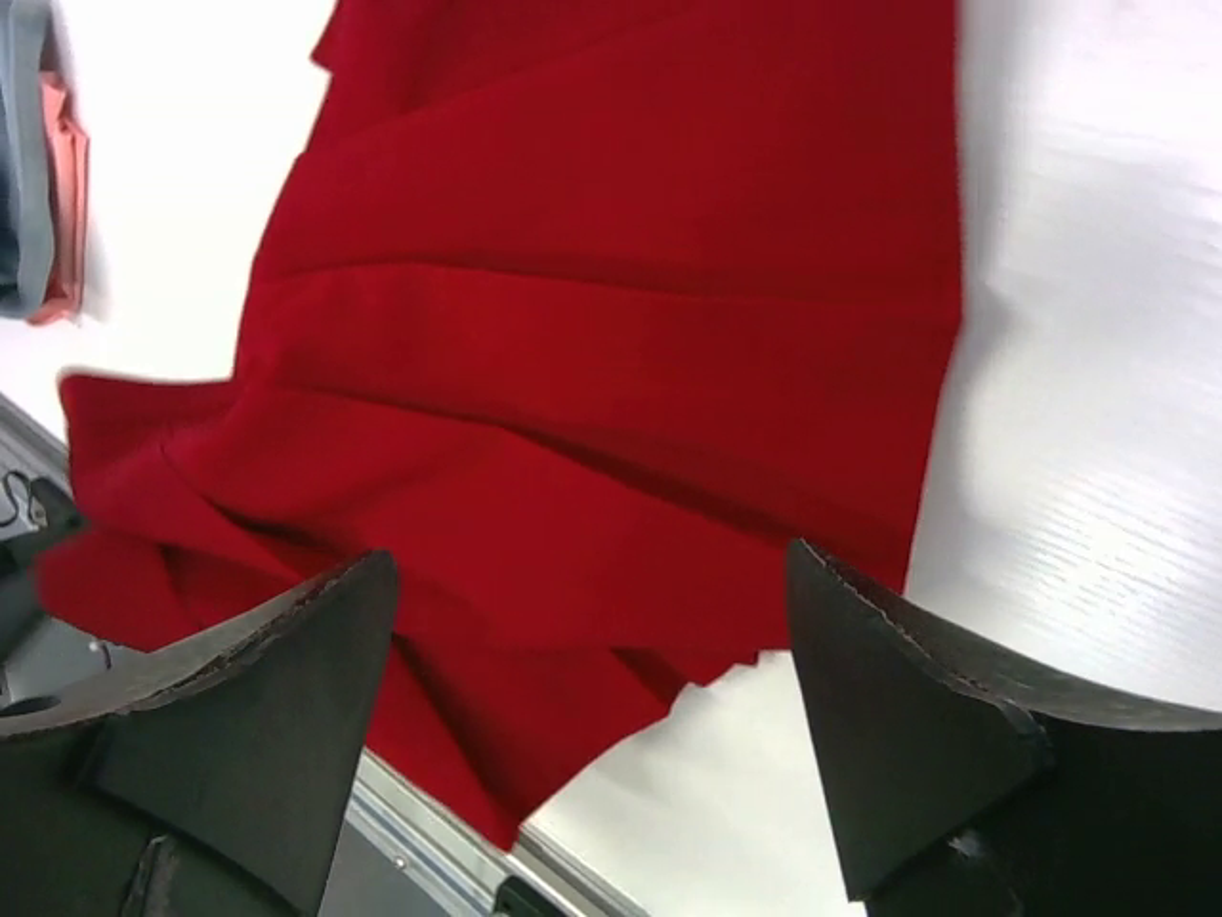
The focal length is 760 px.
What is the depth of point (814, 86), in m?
0.23
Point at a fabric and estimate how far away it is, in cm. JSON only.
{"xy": [65, 138], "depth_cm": 50.1}
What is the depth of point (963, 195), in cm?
22.7
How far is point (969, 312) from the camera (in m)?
0.23
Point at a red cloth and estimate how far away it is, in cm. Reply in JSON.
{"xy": [600, 325], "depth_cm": 28.2}
